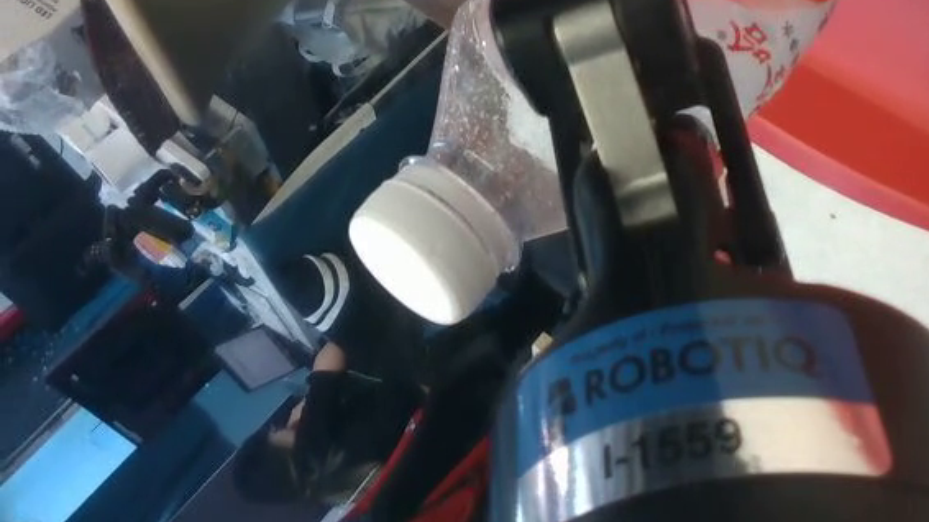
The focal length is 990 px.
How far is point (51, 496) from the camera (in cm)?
426.4
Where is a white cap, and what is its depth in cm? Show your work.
Position in the image: (432, 240)
Endpoints: (379, 187), (484, 292)
Apparent size = √((484 - 379)² + (292 - 187)²) = 148 px
Physical size ≈ 3.4 cm
Distance from the camera = focal length × physical size / apparent size = 990 × 3.4 / 148 = 22.7 cm
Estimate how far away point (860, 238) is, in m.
0.512
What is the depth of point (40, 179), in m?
2.613
